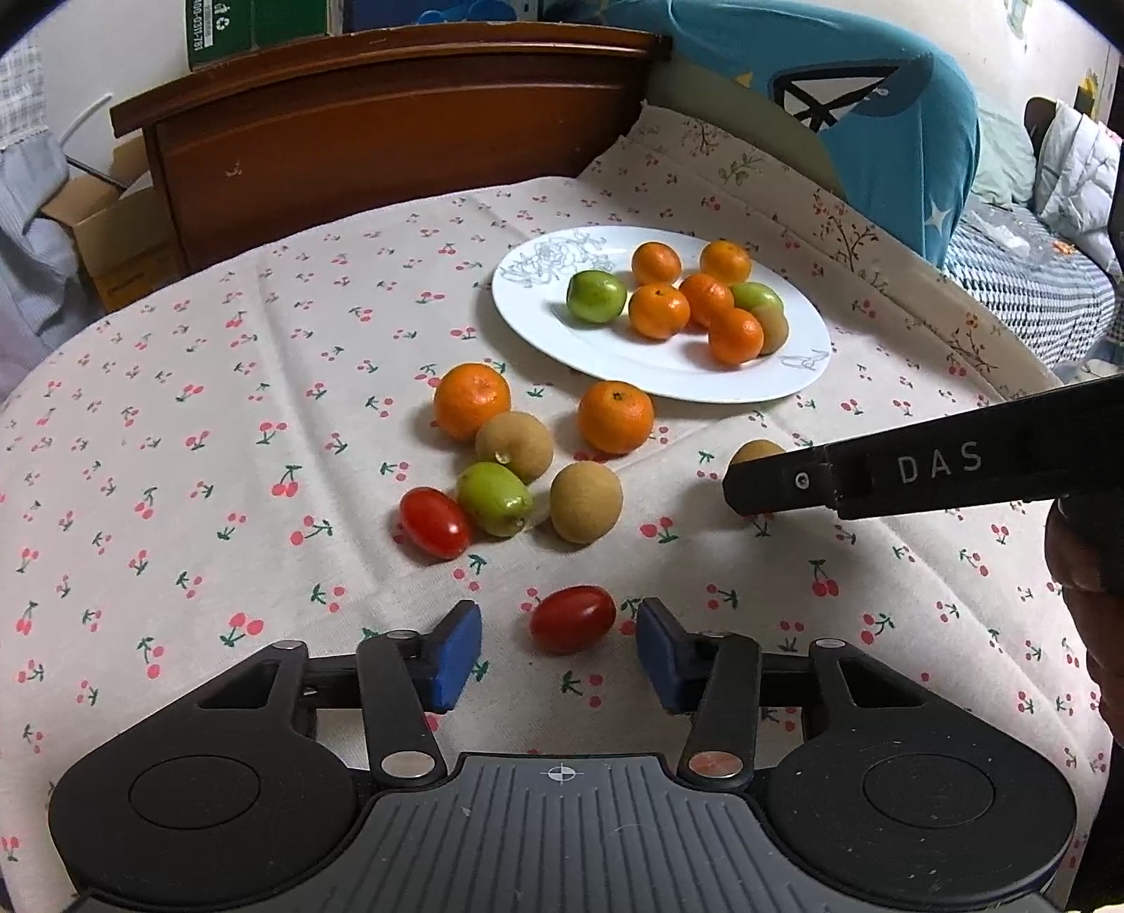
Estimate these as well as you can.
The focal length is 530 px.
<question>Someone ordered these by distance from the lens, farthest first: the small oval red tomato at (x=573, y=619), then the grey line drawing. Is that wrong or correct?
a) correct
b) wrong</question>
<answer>b)</answer>
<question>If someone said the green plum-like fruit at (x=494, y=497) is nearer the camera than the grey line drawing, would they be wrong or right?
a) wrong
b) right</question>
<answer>b)</answer>
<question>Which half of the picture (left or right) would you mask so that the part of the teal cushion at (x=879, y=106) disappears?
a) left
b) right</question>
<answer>b)</answer>
